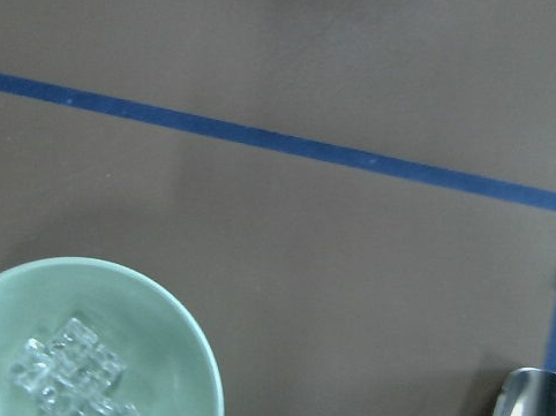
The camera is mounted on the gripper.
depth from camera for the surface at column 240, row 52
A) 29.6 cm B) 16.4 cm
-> A)
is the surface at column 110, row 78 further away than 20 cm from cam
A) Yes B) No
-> A)
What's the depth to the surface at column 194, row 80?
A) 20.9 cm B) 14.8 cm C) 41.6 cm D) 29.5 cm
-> D)
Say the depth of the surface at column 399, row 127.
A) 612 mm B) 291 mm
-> B)
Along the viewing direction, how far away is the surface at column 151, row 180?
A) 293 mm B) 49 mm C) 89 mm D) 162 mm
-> A)
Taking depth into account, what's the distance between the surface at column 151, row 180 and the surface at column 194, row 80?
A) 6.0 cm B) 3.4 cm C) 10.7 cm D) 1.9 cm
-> A)
